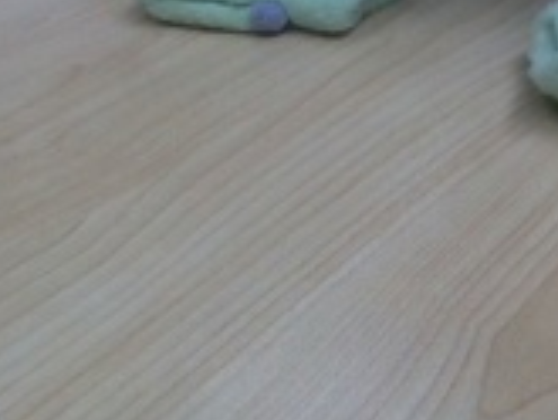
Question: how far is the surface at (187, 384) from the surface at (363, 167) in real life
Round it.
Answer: The actual distance between the surface at (363, 167) and the surface at (187, 384) is close to 10cm.

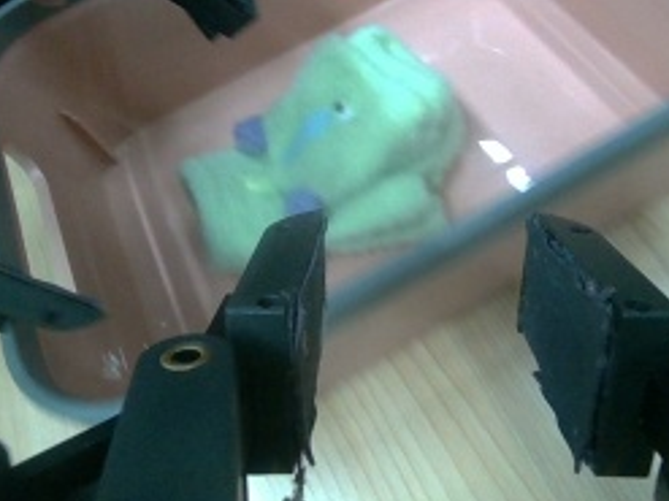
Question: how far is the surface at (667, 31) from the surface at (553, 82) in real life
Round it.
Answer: The actual distance between the surface at (553, 82) and the surface at (667, 31) is close to 5cm.

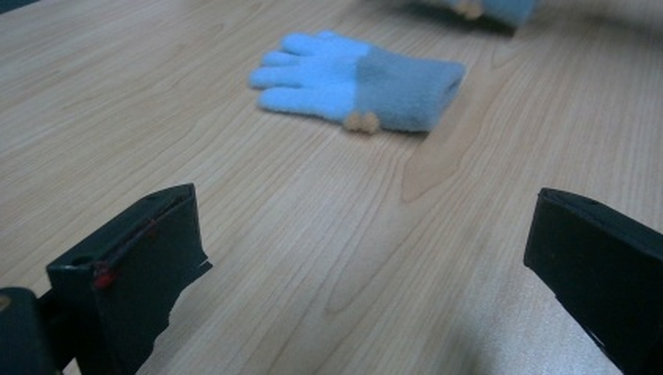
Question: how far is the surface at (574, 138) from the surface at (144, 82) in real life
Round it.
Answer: The actual distance between the surface at (144, 82) and the surface at (574, 138) is close to 27cm.

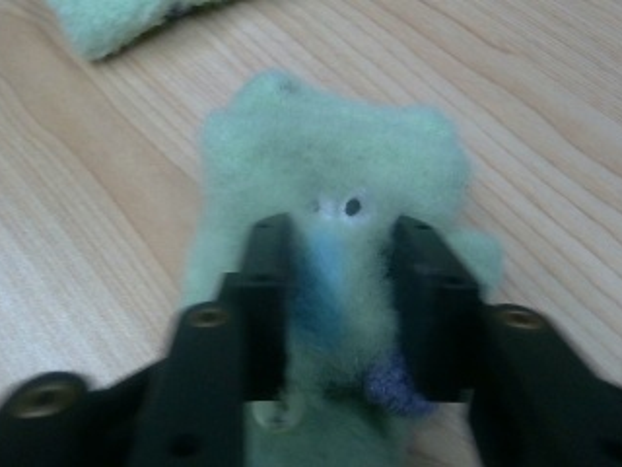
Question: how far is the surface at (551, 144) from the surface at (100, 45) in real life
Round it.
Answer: The actual distance between the surface at (100, 45) and the surface at (551, 144) is close to 15cm.

